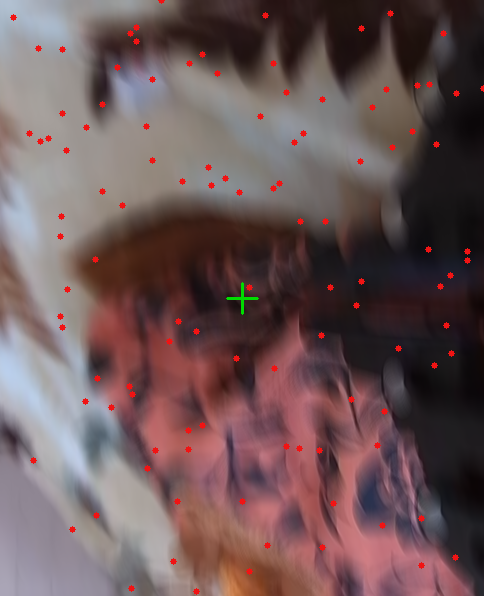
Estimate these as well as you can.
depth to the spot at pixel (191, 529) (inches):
8.9
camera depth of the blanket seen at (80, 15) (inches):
5.2
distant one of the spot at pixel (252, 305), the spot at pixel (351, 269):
spot at pixel (252, 305)
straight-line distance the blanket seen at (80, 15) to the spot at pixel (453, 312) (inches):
6.8
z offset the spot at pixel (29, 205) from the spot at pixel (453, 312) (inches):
3.3
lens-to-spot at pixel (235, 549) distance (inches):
8.5
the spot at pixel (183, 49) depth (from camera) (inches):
5.0
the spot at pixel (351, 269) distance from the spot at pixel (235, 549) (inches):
7.9
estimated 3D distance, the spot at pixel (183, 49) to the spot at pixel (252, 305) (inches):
3.7
